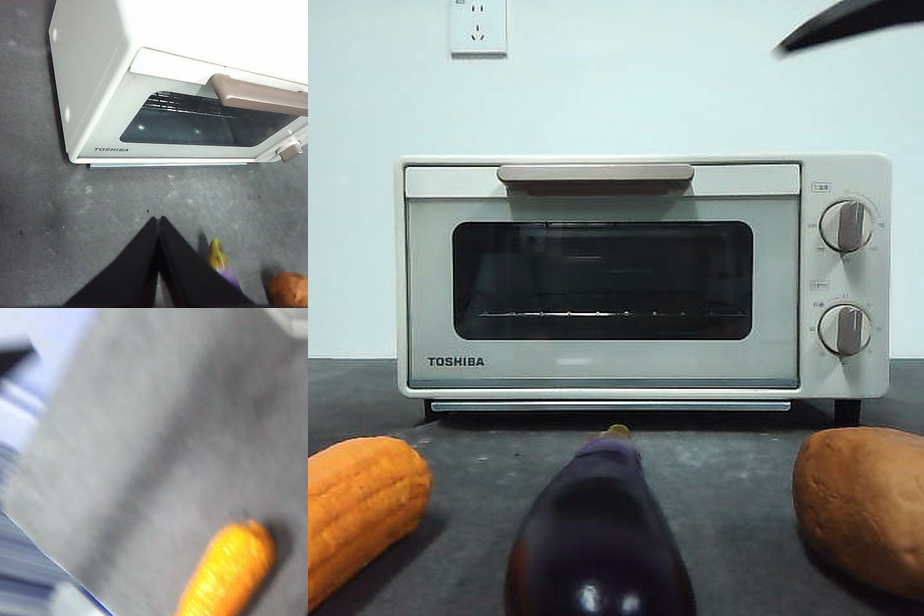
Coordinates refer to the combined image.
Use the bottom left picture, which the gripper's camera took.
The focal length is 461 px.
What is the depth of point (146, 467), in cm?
52.4
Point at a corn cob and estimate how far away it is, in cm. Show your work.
Position in the image: (220, 591)
Edges: (189, 581), (241, 613)
Span in the image = sqrt((241 - 189)**2 + (613 - 581)**2) = 61 px
True span ~ 4.8 cm
Distance = focal length * true span / span in the image = 461 * 4.8 / 61 = 36.3 cm
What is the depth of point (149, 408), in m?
0.557
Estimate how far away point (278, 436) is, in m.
0.406
